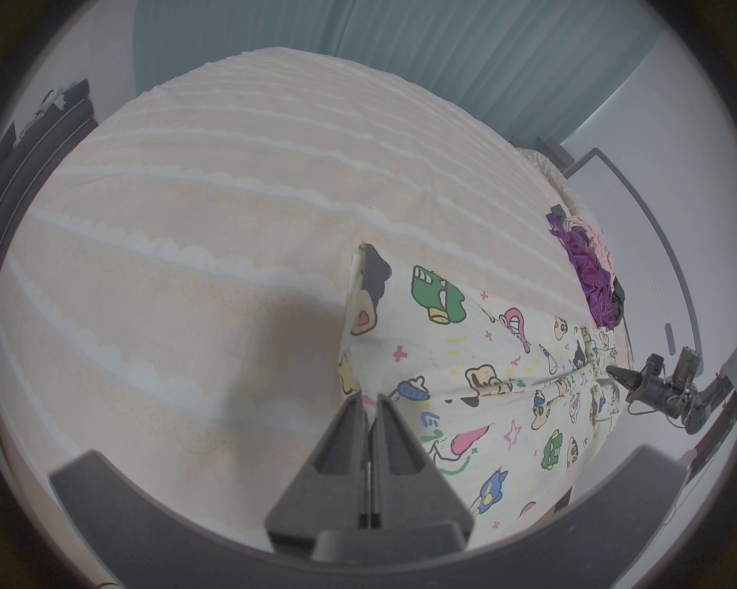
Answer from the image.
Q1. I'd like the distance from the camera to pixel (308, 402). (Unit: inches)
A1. 3.8 in.

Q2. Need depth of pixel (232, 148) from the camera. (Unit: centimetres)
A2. 14.8 cm.

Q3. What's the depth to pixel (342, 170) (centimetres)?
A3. 17.9 cm.

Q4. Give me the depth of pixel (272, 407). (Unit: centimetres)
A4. 8.8 cm.

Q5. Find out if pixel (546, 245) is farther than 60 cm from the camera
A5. No.

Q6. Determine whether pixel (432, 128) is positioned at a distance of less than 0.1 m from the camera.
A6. No.

